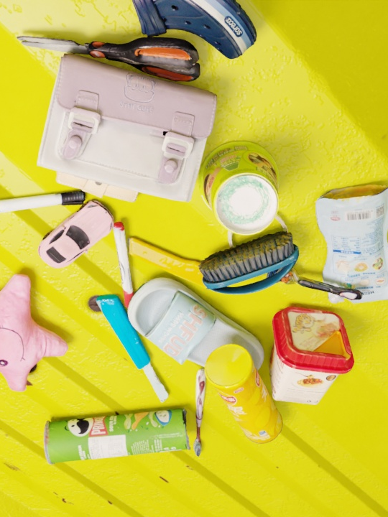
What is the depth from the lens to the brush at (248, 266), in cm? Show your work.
Edge pixels: (202, 282), (298, 248)
Actual size parallel to the image plane ≈ 14.4 cm
Apparent size = √((298 - 202)² + (282 - 248)²) = 102 px
Focal length ≈ 660 px
Distance = focal length × actual size / apparent size = 660 × 14.4 / 102 = 93.2 cm
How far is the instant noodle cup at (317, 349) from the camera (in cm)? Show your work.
Edge pixels: (310, 308), (310, 404)
Actual size parallel to the image plane ≈ 14.8 cm
Apparent size = 404 - 308 = 96 px
Distance = focal length × actual size / apparent size = 660 × 14.8 / 96 = 101.8 cm
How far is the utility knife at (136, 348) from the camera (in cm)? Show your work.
Edge pixels: (102, 294), (168, 395)
Actual size parallel to the image plane ≈ 19.1 cm
Apparent size = √((168 - 102)² + (395 - 294)²) = 121 px
Distance = focal length × actual size / apparent size = 660 × 19.1 / 121 = 104.2 cm
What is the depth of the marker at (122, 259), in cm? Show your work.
Edge pixels: (115, 222), (128, 305)
Actual size parallel to the image plane ≈ 12.4 cm
Apparent size = √((128 - 115)² + (305 - 222)²) = 84 px
Distance = focal length × actual size / apparent size = 660 × 12.4 / 84 = 97.4 cm
